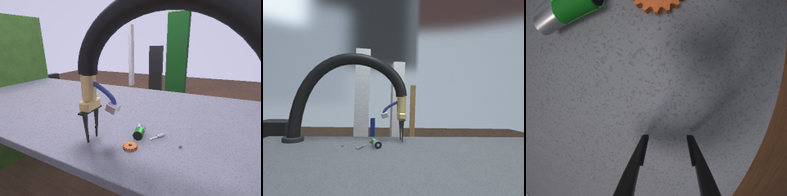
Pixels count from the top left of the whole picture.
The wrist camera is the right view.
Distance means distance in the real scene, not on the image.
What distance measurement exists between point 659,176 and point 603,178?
0.283ft

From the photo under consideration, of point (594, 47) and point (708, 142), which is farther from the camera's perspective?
point (708, 142)

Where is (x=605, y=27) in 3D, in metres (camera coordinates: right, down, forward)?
(-0.046, -0.061, 0.104)

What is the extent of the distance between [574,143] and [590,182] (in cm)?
8.8

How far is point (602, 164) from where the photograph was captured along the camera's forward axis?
162mm

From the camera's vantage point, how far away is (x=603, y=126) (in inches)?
5.46

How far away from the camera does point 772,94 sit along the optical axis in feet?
0.356

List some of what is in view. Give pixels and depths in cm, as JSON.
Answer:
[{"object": "battery", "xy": [562, 13], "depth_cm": 7.6}]

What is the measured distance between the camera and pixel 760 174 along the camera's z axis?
0.983 metres

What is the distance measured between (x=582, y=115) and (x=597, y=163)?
0.073 meters

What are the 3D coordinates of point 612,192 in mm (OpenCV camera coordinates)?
(-77, 156, 187)

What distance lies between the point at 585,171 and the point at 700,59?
0.218 m

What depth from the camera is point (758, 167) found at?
94.8 centimetres

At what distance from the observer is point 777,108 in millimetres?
737

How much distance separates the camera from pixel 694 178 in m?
0.156

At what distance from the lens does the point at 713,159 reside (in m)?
0.142
